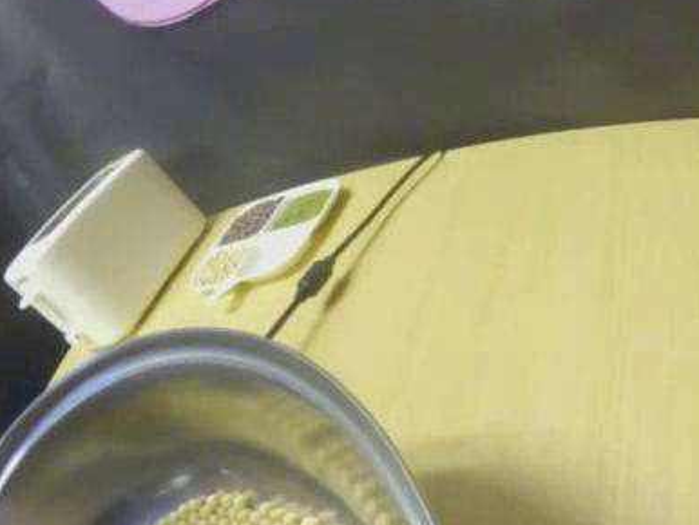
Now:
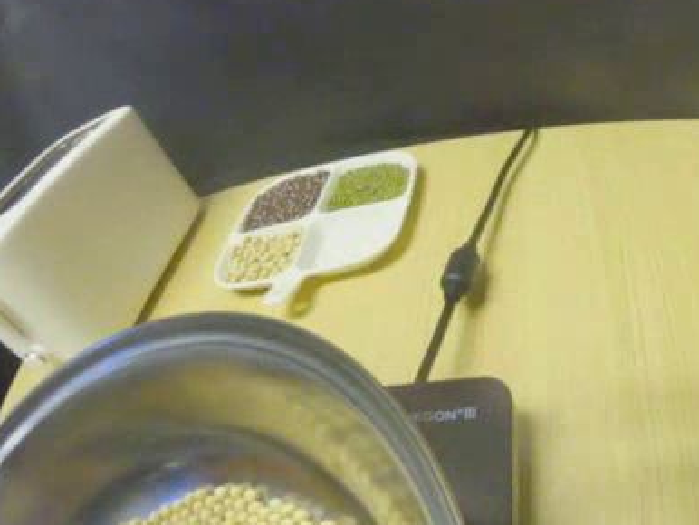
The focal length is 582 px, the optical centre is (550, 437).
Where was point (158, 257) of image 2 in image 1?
[168, 263]
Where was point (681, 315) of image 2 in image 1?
[457, 306]
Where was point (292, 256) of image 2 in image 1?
[237, 266]
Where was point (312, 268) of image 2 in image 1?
[245, 276]
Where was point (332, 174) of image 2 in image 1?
[286, 199]
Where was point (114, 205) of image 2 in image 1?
[133, 224]
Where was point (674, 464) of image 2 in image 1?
[394, 421]
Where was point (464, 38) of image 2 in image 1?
[366, 84]
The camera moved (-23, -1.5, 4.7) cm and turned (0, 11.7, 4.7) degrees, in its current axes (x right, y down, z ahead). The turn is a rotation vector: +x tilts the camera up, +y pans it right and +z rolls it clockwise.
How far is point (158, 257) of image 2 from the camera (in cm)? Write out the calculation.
In image 1: (168, 263)
Lens distortion: too large to triangulate
Estimated depth ≈ 38.6 cm
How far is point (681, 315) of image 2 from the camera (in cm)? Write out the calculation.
In image 1: (457, 306)
Lens distortion: too large to triangulate
Estimated depth ≈ 32.8 cm
